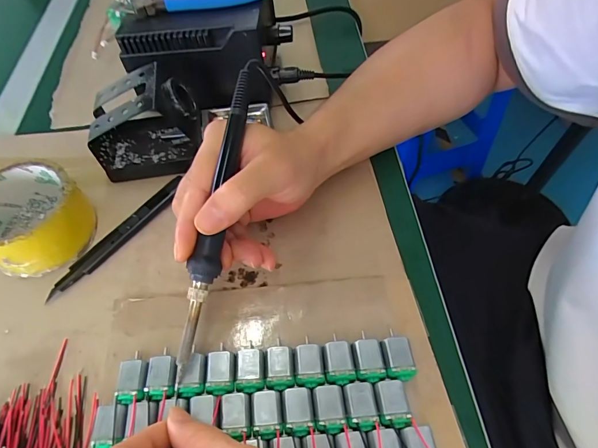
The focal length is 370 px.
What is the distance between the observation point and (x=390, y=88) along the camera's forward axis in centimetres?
32.9

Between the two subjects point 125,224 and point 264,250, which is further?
point 125,224

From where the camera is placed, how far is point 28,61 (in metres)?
0.857

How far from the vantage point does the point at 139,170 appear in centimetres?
34.2

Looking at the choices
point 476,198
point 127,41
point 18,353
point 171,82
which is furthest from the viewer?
point 476,198

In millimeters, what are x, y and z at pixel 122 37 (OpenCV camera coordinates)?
(-167, -174, 353)

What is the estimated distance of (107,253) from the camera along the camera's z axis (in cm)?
29.7

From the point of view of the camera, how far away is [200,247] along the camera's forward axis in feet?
0.762

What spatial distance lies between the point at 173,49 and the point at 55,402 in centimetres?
30.8

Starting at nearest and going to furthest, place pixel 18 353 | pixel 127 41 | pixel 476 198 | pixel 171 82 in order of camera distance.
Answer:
1. pixel 18 353
2. pixel 171 82
3. pixel 127 41
4. pixel 476 198

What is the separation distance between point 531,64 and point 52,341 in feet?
1.380

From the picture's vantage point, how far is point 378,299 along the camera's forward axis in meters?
0.281

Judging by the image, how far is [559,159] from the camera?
0.949 m

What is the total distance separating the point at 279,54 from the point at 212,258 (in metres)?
0.320

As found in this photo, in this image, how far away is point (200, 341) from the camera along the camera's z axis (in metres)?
0.258

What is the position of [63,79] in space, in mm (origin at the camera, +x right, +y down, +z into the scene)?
(-287, -175, 447)

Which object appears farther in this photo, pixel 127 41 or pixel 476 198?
pixel 476 198

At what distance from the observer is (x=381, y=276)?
0.291 meters

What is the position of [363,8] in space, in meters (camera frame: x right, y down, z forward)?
(0.112, -0.383, 0.703)

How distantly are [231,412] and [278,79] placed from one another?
312 mm

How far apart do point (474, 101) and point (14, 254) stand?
41.7 centimetres

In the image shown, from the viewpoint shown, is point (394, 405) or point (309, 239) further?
point (309, 239)

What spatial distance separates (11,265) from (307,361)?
0.237m
